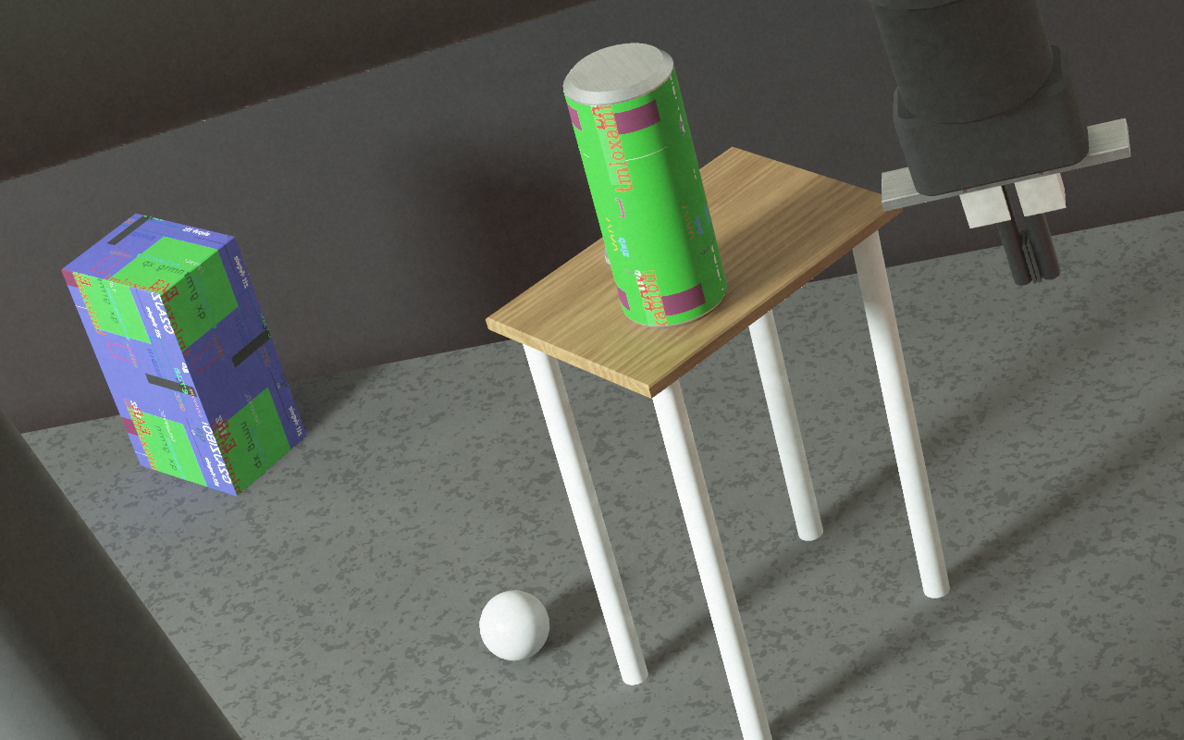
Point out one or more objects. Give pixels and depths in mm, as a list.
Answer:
- can (646, 184): 1238 mm

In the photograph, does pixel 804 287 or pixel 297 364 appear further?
pixel 297 364

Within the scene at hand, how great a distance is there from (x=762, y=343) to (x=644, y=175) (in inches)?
9.72

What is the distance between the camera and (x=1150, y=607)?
1.422 metres

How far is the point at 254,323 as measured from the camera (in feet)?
5.548

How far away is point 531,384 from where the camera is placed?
1.738 meters

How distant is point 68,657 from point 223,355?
734 mm

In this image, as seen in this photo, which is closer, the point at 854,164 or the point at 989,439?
the point at 989,439

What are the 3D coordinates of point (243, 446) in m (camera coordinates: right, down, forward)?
(-0.225, 0.049, 1.705)

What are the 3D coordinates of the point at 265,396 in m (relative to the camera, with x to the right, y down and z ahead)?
(-0.212, 0.017, 1.711)

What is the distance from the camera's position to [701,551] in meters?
1.325

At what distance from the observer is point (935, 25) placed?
1082mm

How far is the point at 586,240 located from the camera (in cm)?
199.4

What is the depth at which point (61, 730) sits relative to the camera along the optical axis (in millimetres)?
966

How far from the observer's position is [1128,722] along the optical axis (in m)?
1.354

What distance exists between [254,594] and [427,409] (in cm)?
19.4

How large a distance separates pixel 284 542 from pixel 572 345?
1.383ft

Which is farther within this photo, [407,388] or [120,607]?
[407,388]
